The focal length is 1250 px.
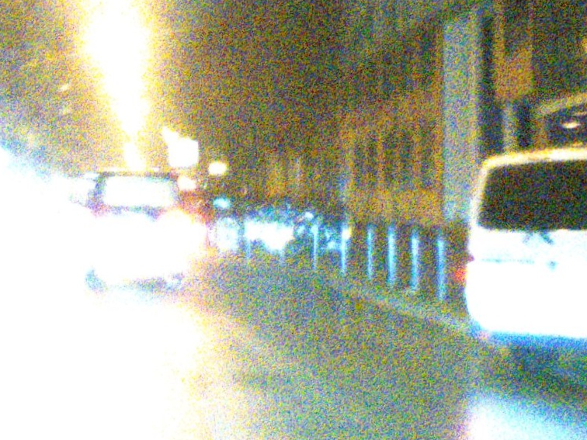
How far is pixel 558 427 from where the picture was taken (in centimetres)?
1083

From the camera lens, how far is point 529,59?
1391 inches

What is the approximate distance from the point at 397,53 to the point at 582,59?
23.0 meters

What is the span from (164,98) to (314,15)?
10.1 meters

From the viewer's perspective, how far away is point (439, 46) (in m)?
45.0

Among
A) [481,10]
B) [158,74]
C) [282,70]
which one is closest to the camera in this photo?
[158,74]

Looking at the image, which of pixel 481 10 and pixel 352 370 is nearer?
pixel 352 370

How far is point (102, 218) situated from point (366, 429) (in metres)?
13.3

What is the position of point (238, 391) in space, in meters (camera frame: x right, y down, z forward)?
(-0.44, 1.30, 9.99)

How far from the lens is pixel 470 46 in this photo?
44.7 metres

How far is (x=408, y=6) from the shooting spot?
167 ft

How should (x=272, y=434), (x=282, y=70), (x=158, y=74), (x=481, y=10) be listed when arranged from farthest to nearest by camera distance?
(x=282, y=70) → (x=481, y=10) → (x=158, y=74) → (x=272, y=434)

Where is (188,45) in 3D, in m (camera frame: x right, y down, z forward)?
(-3.00, -4.75, 35.60)

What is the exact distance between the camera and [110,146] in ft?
117

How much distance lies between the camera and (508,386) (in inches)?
436

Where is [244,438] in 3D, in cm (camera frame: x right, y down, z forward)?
(-31, 130, 791)

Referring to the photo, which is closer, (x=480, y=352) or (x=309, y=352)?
(x=480, y=352)

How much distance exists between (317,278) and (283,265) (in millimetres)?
2472

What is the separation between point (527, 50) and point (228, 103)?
27.5 feet

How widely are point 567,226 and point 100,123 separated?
26140 mm

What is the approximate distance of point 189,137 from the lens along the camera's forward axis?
36.0 meters

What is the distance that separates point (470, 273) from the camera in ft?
37.9

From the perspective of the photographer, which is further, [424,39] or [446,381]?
[424,39]
